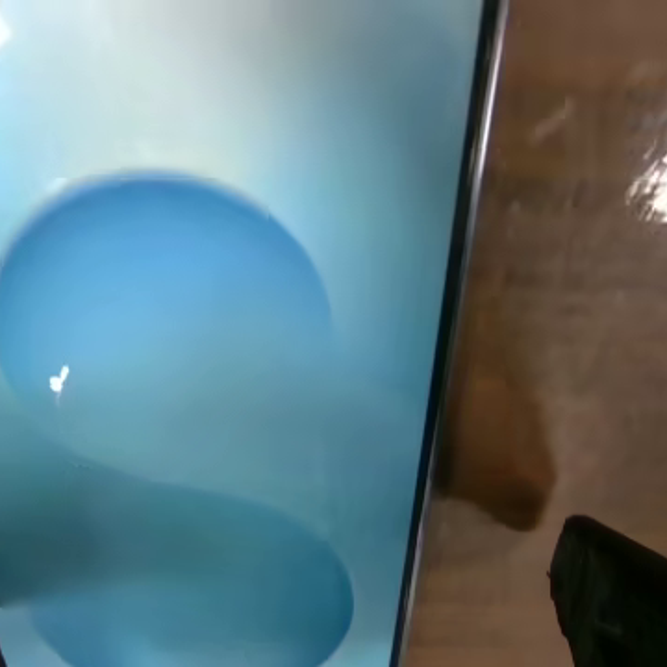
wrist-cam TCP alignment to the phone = left: 1 cm, up: 6 cm
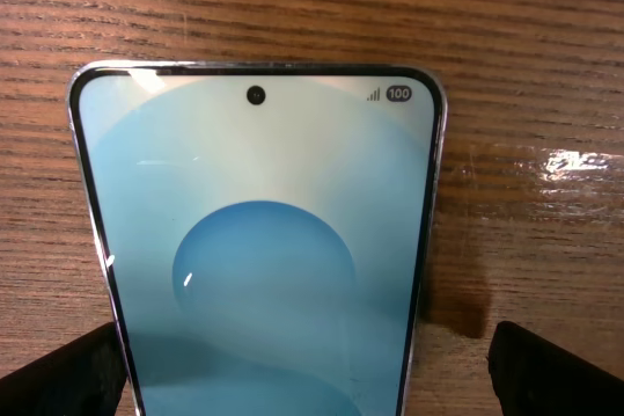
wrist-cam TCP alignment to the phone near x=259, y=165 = left: 1 cm, up: 5 cm
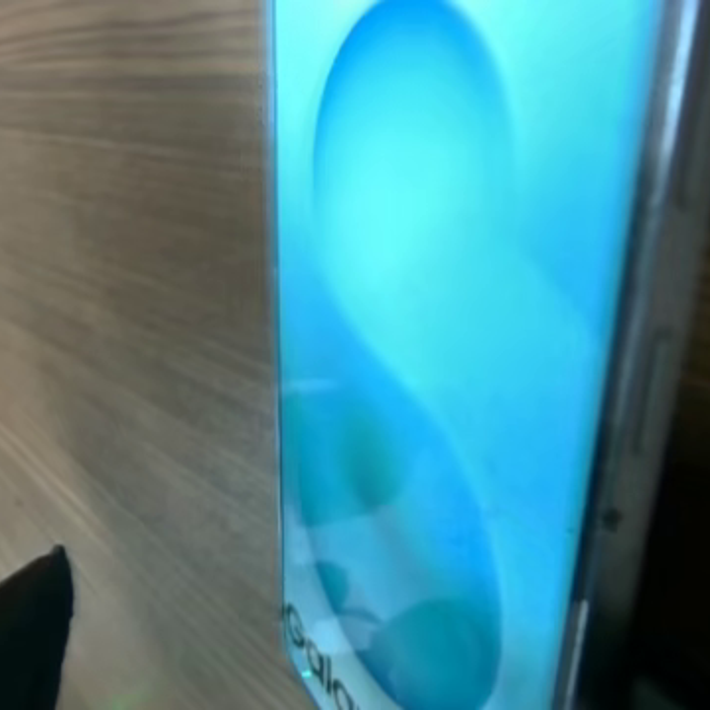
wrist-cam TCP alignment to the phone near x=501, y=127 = right: 2 cm, up: 7 cm
